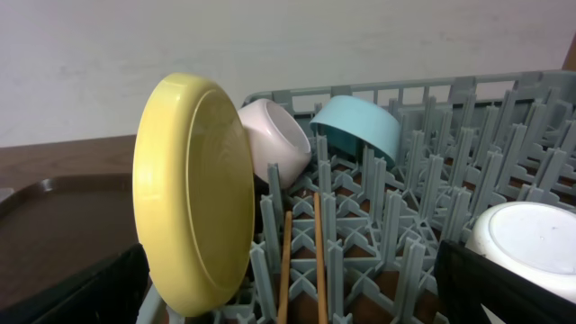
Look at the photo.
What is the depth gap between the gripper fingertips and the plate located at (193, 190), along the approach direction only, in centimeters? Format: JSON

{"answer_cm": 7.5}

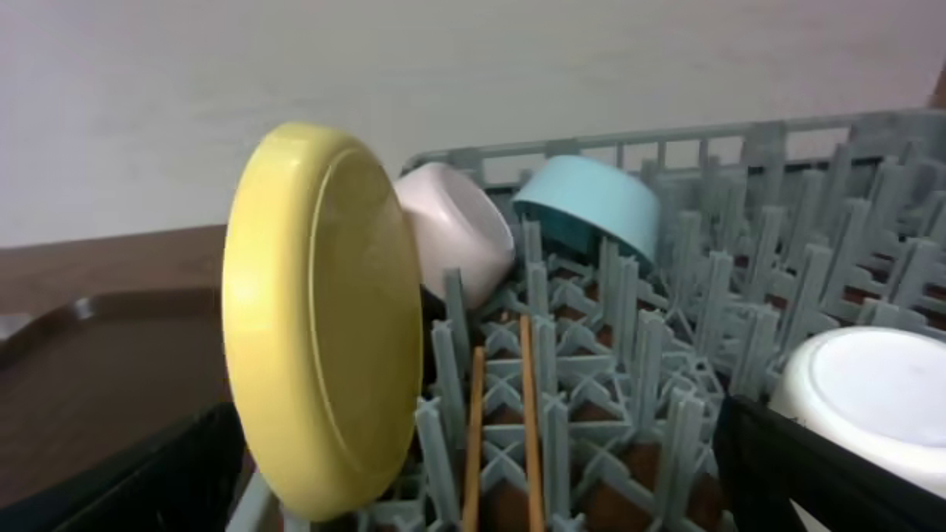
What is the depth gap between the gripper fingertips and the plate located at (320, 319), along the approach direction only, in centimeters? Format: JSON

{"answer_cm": 7.2}

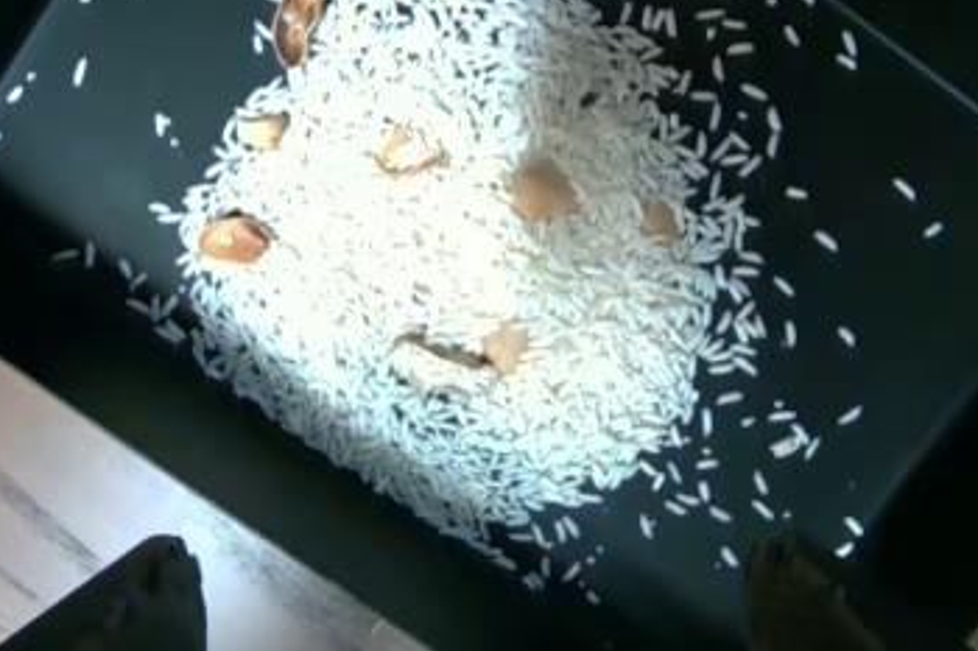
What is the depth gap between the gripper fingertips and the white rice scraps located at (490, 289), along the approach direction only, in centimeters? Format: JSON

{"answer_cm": 13.1}

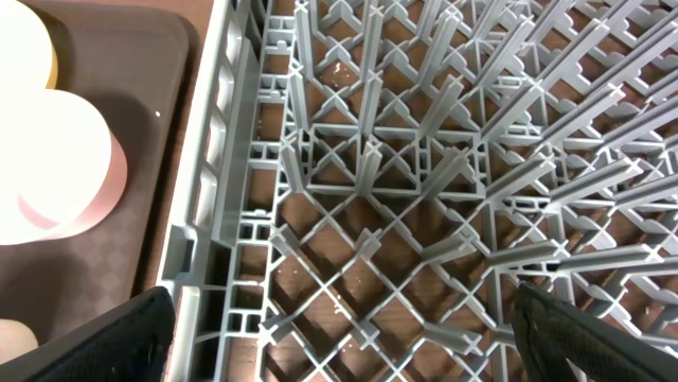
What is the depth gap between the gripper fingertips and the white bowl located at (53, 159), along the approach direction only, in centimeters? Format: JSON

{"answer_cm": 20.4}

